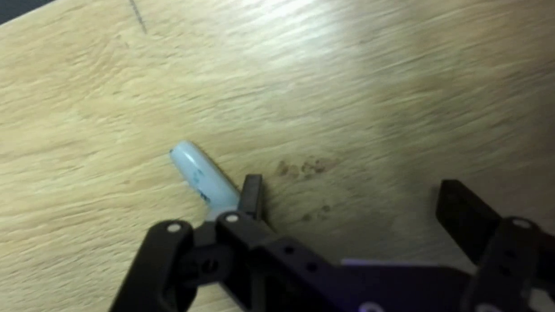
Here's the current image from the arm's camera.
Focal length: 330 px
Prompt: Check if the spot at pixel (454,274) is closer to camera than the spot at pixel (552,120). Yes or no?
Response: yes

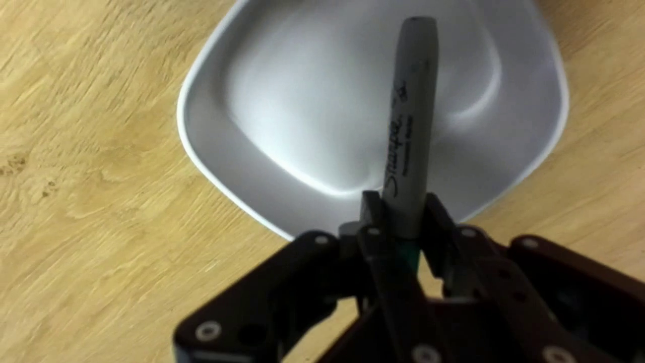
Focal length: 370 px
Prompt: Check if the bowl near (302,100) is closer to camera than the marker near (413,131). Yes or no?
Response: no

